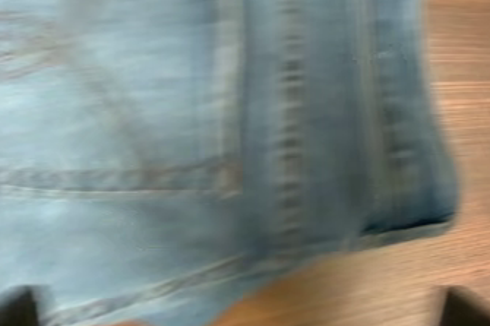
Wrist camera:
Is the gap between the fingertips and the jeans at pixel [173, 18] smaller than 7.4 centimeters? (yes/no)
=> No
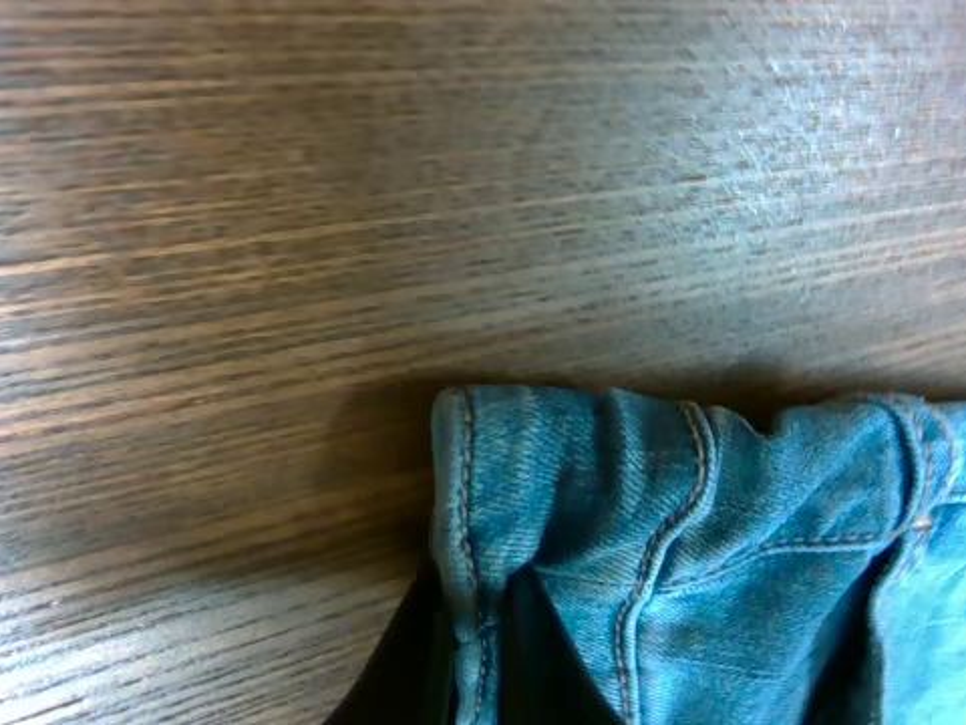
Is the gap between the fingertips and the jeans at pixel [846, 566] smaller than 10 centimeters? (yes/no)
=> Yes
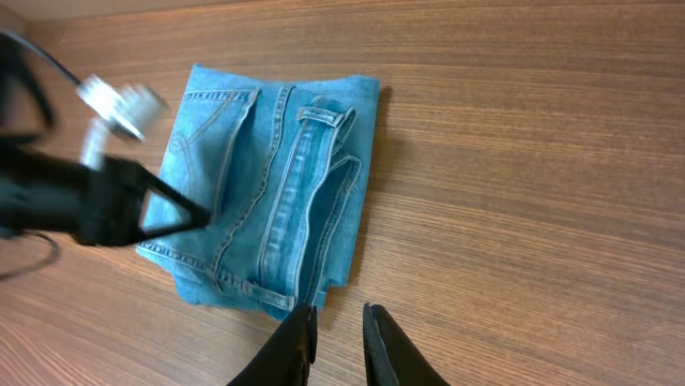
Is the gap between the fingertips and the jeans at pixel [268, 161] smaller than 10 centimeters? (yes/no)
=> No
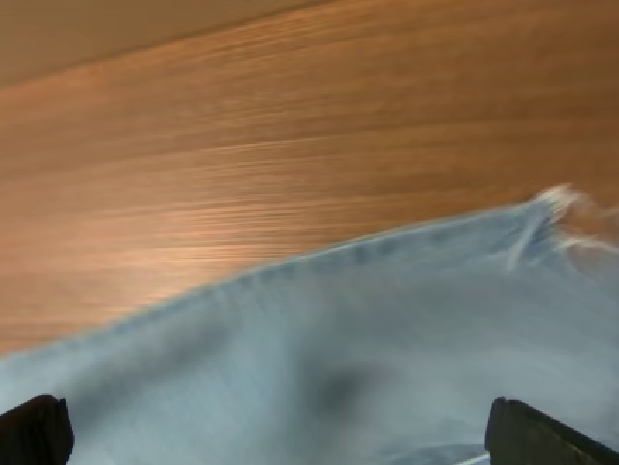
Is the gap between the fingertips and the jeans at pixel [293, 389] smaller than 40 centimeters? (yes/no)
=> Yes
